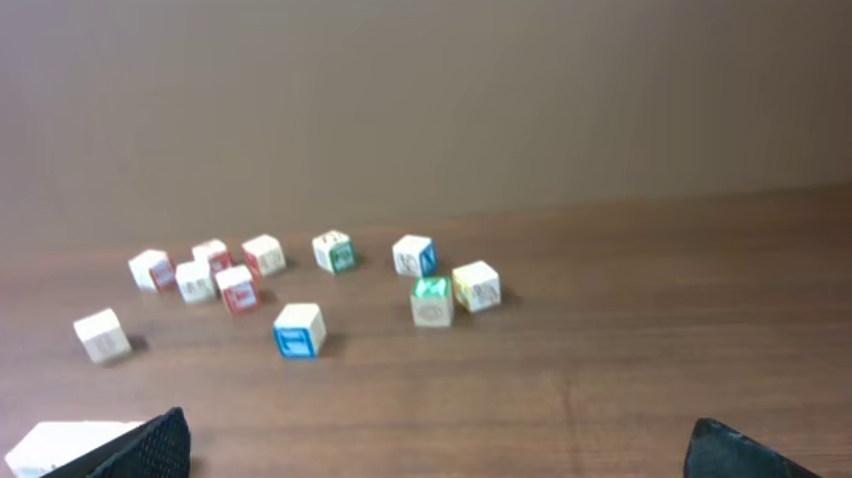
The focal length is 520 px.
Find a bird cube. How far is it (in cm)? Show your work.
Position in the image: (301, 333)
Edges: (273, 330), (325, 330)
Apparent size = 325 - 273 = 52 px
Real size ≈ 4.1 cm
Distance = focal length × real size / apparent size = 520 × 4.1 / 52 = 41.0 cm
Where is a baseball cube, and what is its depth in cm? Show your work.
Position in the image: (414, 249)
Edges: (393, 255), (436, 255)
Apparent size = 436 - 393 = 43 px
Real size ≈ 4.2 cm
Distance = focal length × real size / apparent size = 520 × 4.2 / 43 = 50.8 cm
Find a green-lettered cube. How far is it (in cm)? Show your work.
Position in the image: (431, 290)
Edges: (432, 277), (432, 326)
Apparent size = 326 - 277 = 49 px
Real size ≈ 4.1 cm
Distance = focal length × real size / apparent size = 520 × 4.1 / 49 = 43.5 cm
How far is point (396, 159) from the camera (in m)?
0.603
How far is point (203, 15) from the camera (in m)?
0.533
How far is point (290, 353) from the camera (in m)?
0.414
